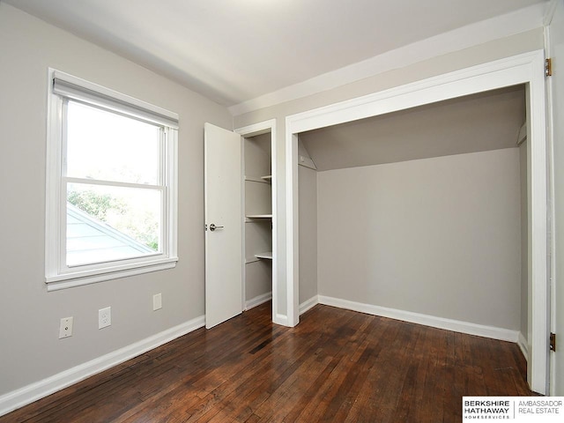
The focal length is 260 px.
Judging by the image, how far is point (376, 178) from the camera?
298cm

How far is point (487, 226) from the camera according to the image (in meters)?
2.40

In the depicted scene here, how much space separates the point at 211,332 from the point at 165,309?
50 centimetres

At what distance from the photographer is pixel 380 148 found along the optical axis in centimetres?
275

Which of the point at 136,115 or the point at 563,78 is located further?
the point at 136,115

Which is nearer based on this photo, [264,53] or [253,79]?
[264,53]

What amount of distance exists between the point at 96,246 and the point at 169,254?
0.60 meters

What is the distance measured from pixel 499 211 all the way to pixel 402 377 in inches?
66.6

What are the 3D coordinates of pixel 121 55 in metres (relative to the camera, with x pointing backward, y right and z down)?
(-2.07, -1.27, -1.23)

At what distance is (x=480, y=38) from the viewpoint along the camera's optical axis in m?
1.76

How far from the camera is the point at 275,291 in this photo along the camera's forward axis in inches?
108

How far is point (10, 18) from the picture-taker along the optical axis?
156 cm

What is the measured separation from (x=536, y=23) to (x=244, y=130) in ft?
8.05

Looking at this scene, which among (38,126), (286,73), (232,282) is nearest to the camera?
(38,126)

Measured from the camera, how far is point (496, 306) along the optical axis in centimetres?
234

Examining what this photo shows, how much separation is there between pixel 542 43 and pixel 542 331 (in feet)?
5.80

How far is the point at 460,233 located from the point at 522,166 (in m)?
0.74

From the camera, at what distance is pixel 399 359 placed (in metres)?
2.03

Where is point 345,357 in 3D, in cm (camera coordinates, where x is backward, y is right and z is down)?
(-206, 50, 115)

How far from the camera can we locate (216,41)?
1.92 meters

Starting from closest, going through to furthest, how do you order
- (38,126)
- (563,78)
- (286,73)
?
(563,78)
(38,126)
(286,73)

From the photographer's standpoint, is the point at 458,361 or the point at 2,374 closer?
the point at 2,374

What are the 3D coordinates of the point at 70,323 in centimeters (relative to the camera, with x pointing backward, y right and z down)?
(-177, -143, 76)
